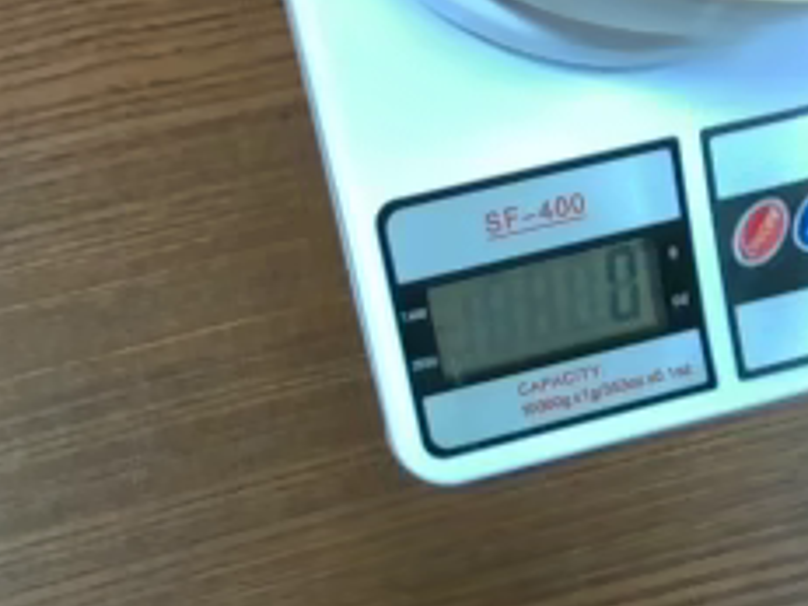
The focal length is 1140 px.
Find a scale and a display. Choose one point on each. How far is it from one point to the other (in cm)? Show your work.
Scale: at (673, 236), depth: about 24.5 cm
Display: at (540, 310), depth: about 24.3 cm
Difference in the image plane: about 3.3 cm
Depth difference = 24.5 - 24.3 = 0.2 cm
Total distance = sqrt(difference in the image plane^2 + depth difference^2) = sqrt(3.3^2 + 0.2^2) = 3.3 cm
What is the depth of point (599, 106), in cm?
23.8
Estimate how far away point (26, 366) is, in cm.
25.0
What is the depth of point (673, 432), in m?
0.270
